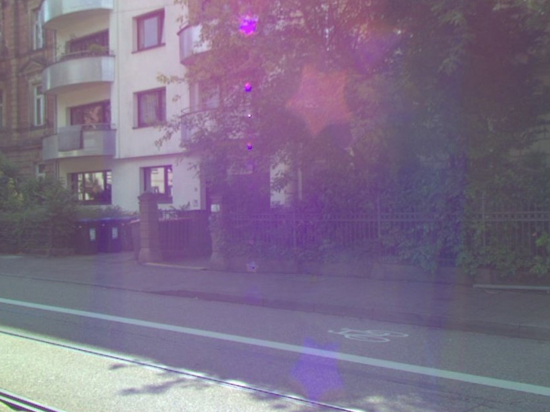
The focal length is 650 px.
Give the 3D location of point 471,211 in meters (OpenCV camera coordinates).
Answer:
(3.25, 0.08, 11.06)

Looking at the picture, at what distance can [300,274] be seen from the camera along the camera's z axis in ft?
43.5

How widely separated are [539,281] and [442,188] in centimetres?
221

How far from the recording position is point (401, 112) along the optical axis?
11347 millimetres

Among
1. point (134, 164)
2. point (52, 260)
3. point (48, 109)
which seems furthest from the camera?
point (48, 109)

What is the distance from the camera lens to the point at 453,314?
8697 millimetres

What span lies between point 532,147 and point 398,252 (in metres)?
2.86

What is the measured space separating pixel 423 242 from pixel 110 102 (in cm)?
1803

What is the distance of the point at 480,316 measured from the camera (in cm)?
861

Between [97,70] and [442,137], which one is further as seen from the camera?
[97,70]

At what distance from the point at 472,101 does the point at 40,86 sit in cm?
2414

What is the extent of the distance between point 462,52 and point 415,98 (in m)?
1.42

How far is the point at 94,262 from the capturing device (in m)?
17.8

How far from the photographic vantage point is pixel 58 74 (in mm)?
26561

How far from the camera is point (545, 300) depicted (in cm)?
979

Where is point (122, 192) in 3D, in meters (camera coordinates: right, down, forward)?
(-6.15, -0.53, 26.05)

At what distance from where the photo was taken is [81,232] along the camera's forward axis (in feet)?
64.4

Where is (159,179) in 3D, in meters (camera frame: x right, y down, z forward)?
(-4.87, -1.11, 27.38)

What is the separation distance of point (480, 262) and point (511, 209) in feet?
3.23

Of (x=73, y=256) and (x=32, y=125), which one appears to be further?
(x=32, y=125)

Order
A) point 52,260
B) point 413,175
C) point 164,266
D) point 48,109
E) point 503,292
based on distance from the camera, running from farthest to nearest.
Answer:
point 48,109 → point 52,260 → point 164,266 → point 413,175 → point 503,292

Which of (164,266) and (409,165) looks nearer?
(409,165)

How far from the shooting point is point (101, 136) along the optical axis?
25.7 m
